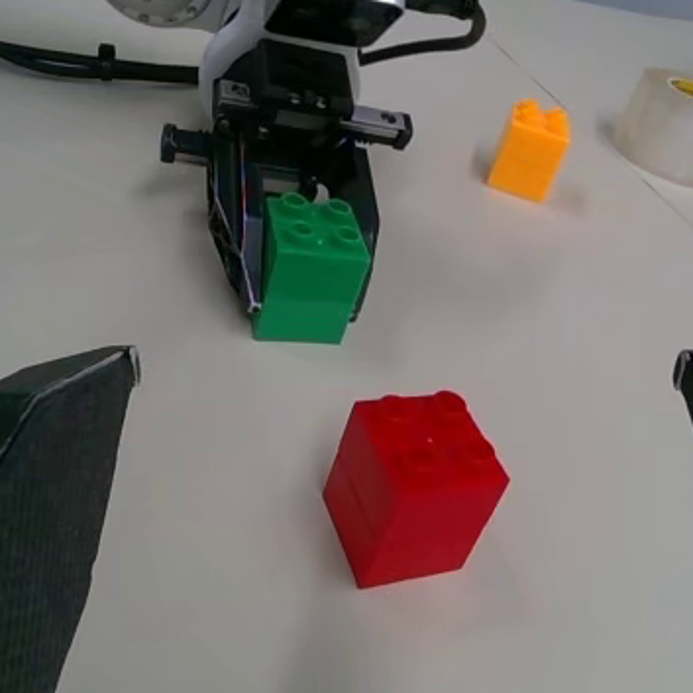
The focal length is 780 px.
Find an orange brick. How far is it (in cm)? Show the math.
Location: (534, 140)
Edges: (516, 195), (545, 112)
Size in the image = sqrt((545 - 516)**2 + (195 - 112)**2) = 88 px
Actual size ~ 4.5 cm
Distance = focal length * actual size / size in the image = 780 * 4.5 / 88 = 39.9 cm
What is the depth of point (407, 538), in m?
0.188
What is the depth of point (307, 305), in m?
0.257
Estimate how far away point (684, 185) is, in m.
0.484
